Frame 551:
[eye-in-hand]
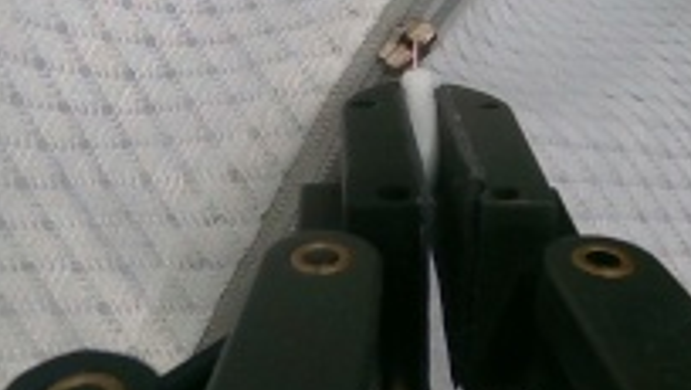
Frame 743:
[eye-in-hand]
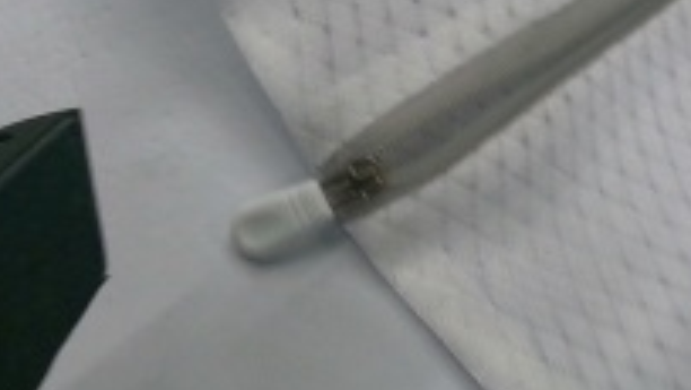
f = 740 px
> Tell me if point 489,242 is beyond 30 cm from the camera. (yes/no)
no
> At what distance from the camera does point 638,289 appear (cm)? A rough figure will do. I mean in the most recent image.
14 cm
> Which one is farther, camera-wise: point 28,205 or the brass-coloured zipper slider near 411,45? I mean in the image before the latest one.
the brass-coloured zipper slider near 411,45
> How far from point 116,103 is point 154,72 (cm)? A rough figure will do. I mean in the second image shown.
1 cm
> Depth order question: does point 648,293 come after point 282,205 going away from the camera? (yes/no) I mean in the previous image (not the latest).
no
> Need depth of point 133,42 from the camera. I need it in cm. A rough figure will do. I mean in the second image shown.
15 cm
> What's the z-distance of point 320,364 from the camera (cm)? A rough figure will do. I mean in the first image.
6 cm
